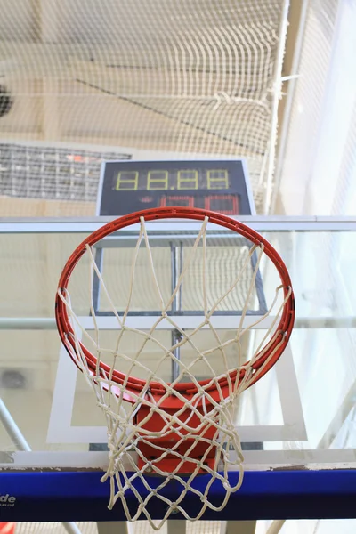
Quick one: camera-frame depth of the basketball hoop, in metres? About 2.10 m
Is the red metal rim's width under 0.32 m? No
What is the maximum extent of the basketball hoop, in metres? About 0.67 m
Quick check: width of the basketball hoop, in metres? About 0.39 m
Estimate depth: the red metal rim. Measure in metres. About 2.14 m
